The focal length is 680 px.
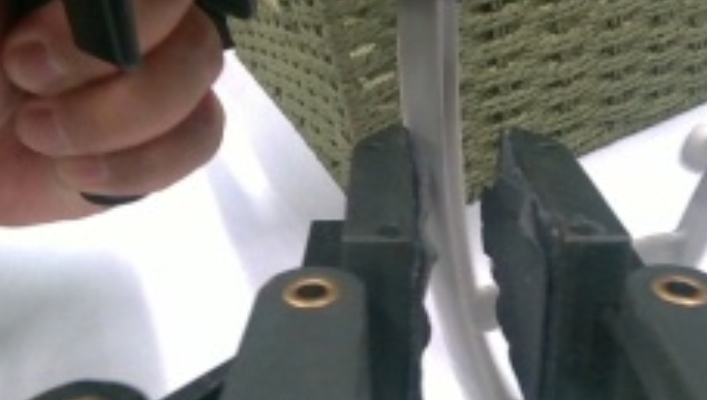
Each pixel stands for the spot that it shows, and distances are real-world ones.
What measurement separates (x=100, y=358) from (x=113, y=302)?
30 millimetres

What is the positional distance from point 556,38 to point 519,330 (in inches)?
8.03

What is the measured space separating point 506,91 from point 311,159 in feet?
0.37

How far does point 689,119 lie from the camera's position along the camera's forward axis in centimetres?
30.6

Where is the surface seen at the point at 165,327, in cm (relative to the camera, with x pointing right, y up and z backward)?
(-7.1, -4.8, -26.6)

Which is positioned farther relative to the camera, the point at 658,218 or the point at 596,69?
the point at 596,69

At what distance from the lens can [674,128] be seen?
0.993 feet

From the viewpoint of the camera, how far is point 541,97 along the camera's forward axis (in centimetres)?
27.6

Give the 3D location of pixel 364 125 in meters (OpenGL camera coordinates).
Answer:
(0.005, 0.029, -0.259)

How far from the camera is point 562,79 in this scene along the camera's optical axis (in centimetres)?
27.5

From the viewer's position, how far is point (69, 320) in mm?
280

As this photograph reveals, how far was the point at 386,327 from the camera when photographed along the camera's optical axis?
0.08 metres

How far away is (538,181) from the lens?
0.09m

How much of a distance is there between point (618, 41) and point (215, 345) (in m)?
0.20

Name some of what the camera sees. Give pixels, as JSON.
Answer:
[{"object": "curved grey hook", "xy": [469, 342]}]

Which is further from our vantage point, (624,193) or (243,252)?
(243,252)

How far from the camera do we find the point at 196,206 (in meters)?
0.33

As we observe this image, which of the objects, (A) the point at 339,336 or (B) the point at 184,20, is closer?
(A) the point at 339,336
